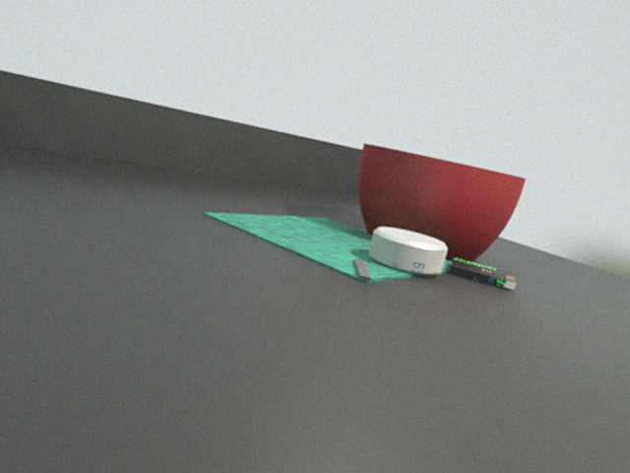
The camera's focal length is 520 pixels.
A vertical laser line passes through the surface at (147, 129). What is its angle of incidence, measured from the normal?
approx. 90 deg
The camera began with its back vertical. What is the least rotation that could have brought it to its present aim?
approx. 10 deg
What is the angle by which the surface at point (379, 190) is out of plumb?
approx. 12 deg
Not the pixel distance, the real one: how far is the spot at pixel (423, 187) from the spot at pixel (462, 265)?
approx. 110 mm
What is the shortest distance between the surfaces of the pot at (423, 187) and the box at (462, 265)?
approx. 26 mm
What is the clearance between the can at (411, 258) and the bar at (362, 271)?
approx. 21 mm
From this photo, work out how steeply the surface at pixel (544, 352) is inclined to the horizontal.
approx. 0 deg
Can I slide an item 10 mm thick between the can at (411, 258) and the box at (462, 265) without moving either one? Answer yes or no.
yes
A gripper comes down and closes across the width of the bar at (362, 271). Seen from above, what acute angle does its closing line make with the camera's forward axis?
approx. 90 deg
